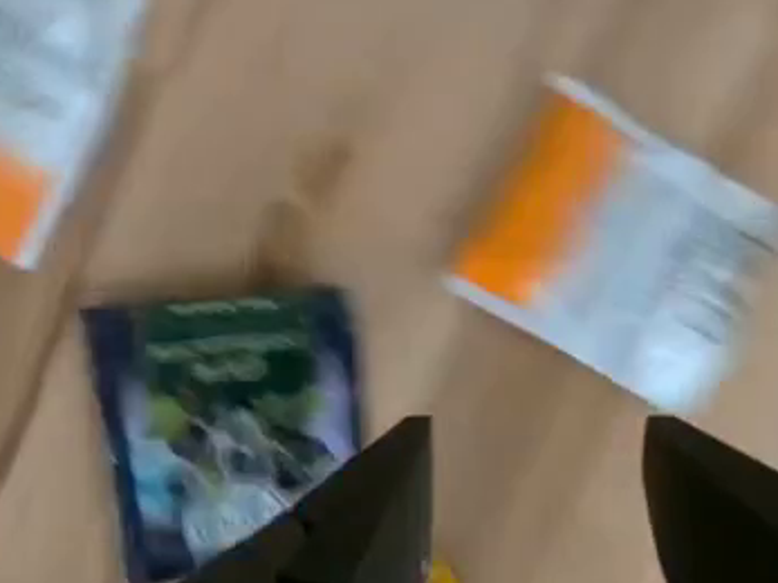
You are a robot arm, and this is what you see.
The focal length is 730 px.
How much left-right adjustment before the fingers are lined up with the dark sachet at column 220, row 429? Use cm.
Left by 7.9 centimetres.

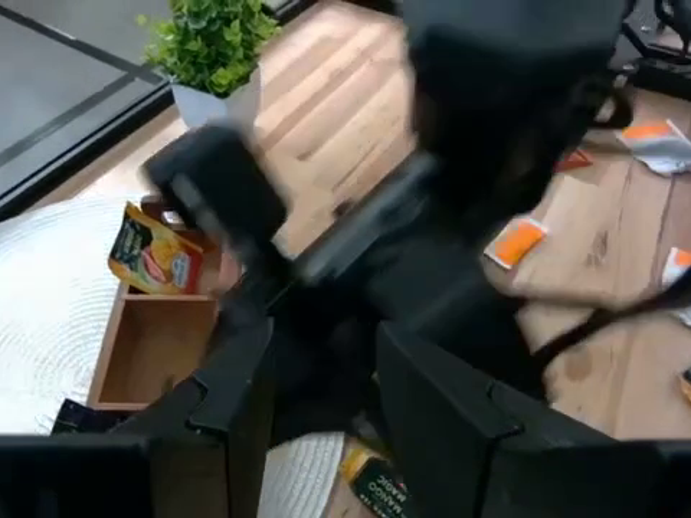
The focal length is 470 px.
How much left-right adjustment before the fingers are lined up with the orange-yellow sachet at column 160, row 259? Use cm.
Left by 11.1 centimetres.

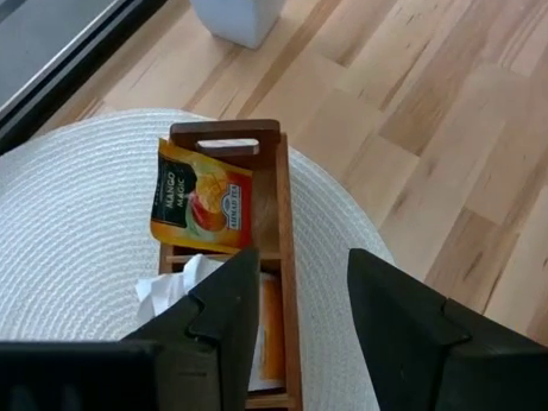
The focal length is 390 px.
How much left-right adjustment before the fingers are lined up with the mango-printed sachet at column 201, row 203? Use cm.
Left by 5.8 centimetres.

